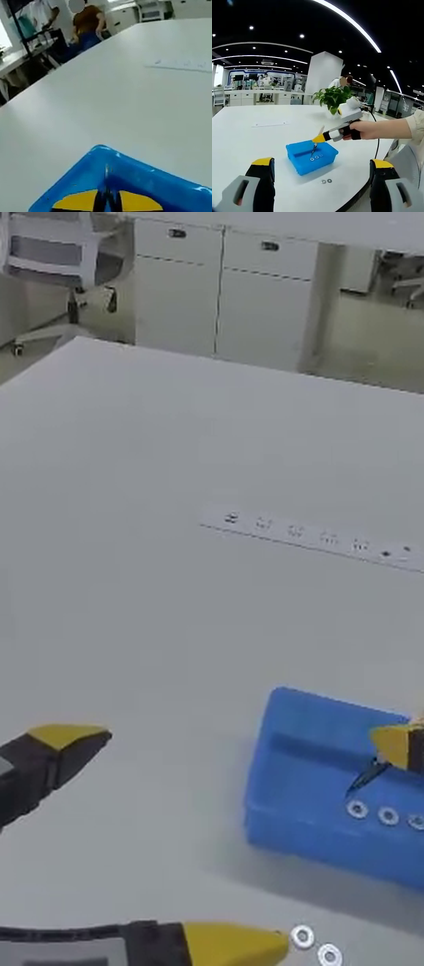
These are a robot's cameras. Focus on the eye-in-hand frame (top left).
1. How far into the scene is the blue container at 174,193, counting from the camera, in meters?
Around 0.160 meters.
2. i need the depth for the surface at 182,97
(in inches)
Around 13.0 inches.
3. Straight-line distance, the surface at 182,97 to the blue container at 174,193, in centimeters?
Around 21.5 centimeters.
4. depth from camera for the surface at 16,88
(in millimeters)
Around 2535 millimeters.
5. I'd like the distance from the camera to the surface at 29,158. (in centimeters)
Around 32.9 centimeters.
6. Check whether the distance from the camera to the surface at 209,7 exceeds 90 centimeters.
Yep.
